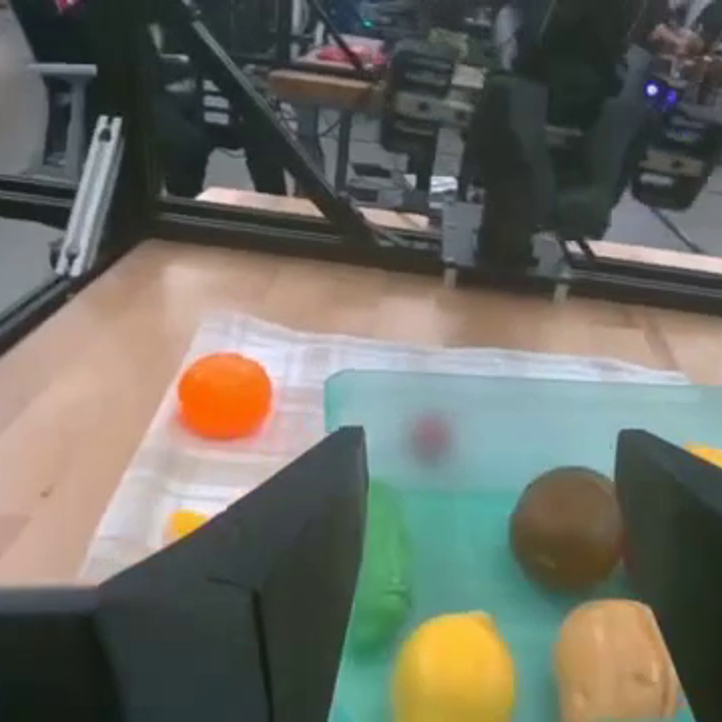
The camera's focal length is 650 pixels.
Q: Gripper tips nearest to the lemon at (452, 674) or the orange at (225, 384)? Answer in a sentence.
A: It's the lemon that's closer.
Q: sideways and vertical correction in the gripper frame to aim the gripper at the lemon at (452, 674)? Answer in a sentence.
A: Go 0.1 cm right and 11.8 cm down.
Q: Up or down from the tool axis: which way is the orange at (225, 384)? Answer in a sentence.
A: Go down.
